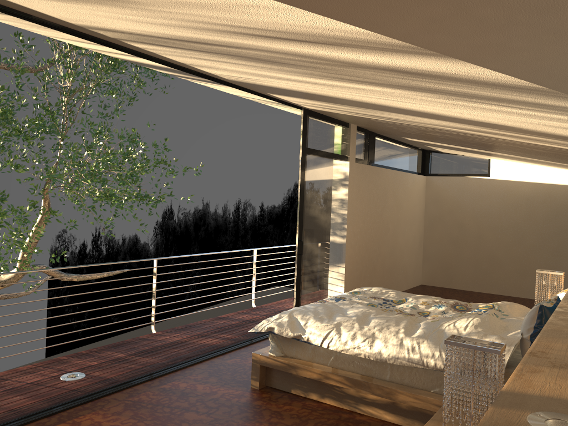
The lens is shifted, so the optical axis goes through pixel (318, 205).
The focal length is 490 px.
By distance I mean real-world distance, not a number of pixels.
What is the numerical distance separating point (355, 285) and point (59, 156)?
5455 mm

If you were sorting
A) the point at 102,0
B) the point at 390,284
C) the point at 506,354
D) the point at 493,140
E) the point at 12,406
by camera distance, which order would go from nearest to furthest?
the point at 102,0
the point at 506,354
the point at 12,406
the point at 493,140
the point at 390,284

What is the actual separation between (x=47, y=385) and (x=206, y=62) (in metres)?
2.64

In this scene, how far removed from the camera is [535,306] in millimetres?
3096

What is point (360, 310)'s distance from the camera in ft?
12.5

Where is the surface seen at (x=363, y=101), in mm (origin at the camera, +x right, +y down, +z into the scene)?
(377, -873, 4119)

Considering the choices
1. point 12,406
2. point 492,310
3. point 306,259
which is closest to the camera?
point 12,406

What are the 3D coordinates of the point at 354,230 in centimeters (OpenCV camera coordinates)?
(48, 33, 658)

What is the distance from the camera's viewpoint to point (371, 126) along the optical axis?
6222 mm

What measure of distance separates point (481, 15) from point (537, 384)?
1.26 metres

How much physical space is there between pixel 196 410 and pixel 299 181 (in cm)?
281

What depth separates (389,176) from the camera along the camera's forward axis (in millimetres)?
7516

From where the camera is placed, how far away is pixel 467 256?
8.52 metres

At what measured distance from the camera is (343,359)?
3436mm

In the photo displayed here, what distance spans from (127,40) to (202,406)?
2.51 meters

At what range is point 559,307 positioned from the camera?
2.43m

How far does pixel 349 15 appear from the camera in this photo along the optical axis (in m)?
1.88

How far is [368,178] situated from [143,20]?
4667 mm

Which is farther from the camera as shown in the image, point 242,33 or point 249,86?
point 249,86

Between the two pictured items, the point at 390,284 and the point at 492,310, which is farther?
the point at 390,284

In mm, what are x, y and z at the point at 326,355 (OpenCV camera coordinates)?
(57, 1072, 3512)

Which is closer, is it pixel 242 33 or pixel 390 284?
pixel 242 33

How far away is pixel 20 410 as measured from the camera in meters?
3.19
